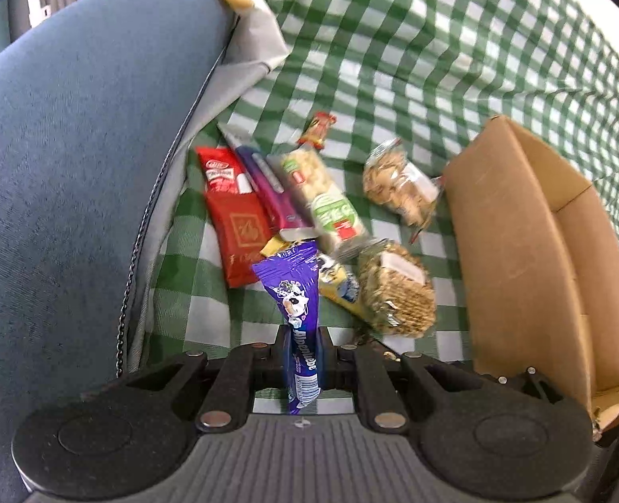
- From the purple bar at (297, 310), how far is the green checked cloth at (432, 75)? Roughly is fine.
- approx 51 cm
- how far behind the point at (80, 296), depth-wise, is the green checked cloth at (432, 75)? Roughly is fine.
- Around 32 cm, I think.
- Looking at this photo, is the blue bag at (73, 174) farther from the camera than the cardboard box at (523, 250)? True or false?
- false
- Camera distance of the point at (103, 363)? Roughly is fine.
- That's 14 cm.
